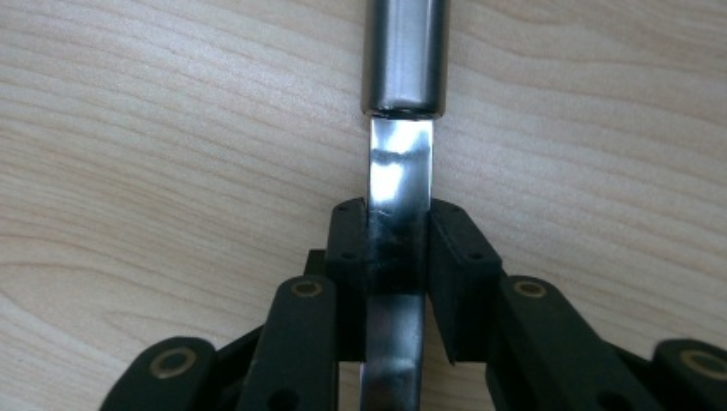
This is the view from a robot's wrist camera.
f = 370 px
What is the distance between the camera and the flat metal utensil seen at column 398, row 182?
[A] 85 mm
[B] 51 mm
A
The spot at pixel column 261, row 290 from the flat metal utensil seen at column 398, row 182, distance?
[A] 58 mm
[B] 39 mm
A
Give me the depth of the spot at pixel column 402, row 208.
[A] 85 mm
[B] 183 mm
A
How far off is the spot at pixel column 714, row 161 from whoever took this picture?
[A] 110 mm
[B] 212 mm
[C] 56 mm
A
Compute the depth of the spot at pixel column 261, row 290 in camera coordinates.
[A] 221 mm
[B] 431 mm
[C] 114 mm
C
please estimate depth for the spot at pixel column 530, row 98
[A] 71 mm
[B] 110 mm
[C] 263 mm
[D] 170 mm
B
Distance of the spot at pixel column 220, row 101 from camera < 78 mm?
[A] No
[B] Yes
A
Estimate, in the real 3D scene, the distance from the spot at pixel column 402, row 208 to the spot at pixel column 530, row 98.
[A] 8 mm
[B] 57 mm
[C] 16 mm
[D] 30 mm
B
